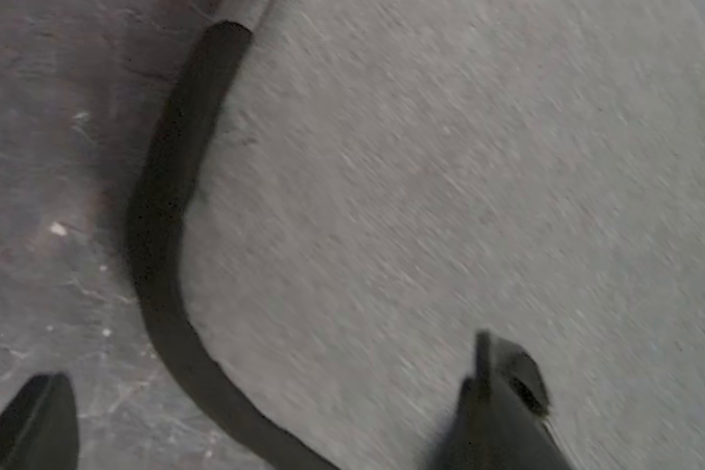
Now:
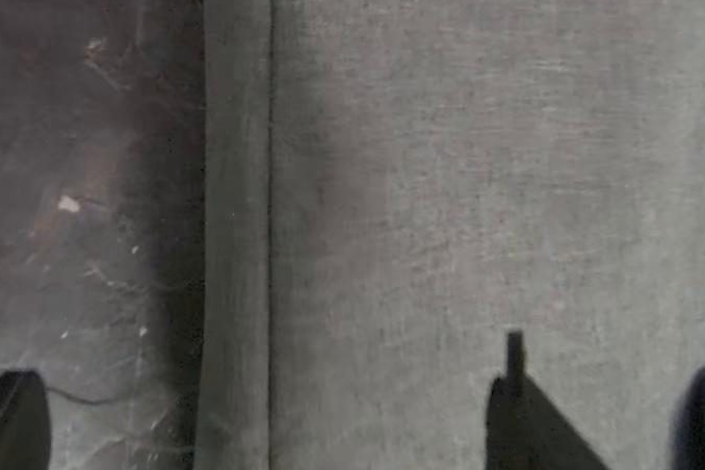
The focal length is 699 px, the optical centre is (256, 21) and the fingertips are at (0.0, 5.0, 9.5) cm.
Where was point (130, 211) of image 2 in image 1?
[100, 238]
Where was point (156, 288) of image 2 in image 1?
[118, 299]
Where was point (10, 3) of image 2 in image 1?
[27, 83]
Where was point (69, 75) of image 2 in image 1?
[63, 135]
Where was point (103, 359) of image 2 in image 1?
[77, 350]
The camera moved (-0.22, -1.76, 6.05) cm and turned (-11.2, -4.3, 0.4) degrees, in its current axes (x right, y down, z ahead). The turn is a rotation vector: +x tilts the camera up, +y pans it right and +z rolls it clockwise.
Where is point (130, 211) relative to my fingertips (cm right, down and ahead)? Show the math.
Match in image 1: (100, 238)
Lens distortion: small
With the camera's turn undone = (100, 238) rotated by (11.2, 4.3, -0.4) degrees = (160, 94)
Disparity in y = 94 - 211 = -117 px
Pixels from centre = 94 - 21 = 73 px
Depth = (focal length * move down - pixels from centre * move ahead) / disparity = (699 * (-1.76) - 73 * 6.05) / (-117) = (-1230.24 - 441.65) / (-117) = -1671.89 / (-117) = 14.3 cm
Right of the camera ≈ -2.6 cm
Down from the camera ≈ 3.7 cm
Offset = (right, down, depth) - fingertips = (-2.6, 3.7, 14.3) - (0.0, 5.0, 9.5) = (-2.6, -1.3, 4.8) cm
Is that point where the fingertips would close? no
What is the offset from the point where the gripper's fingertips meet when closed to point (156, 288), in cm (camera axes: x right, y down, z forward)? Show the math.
Match in image 1: (118, 299)
Lens distortion: small
With the camera's turn undone = (118, 299) rotated by (11.2, 4.3, -0.4) degrees = (179, 149)
Disparity in y = 149 - 288 = -139 px
Pixels from centre = 149 - 21 = 128 px
Depth = (focal length * move down - pixels from centre * move ahead) / disparity = (699 * (-1.76) - 128 * 6.05) / (-139) = (-1230.24 - 774.4) / (-139) = -2004.64 / (-139) = 14.4 cm
Right of the camera ≈ -2.1 cm
Down from the camera ≈ 5.2 cm
Offset = (right, down, depth) - fingertips = (-2.1, 5.2, 14.4) - (0.0, 5.0, 9.5) = (-2.1, 0.2, 4.9) cm
Is that point where the fingertips would close? no
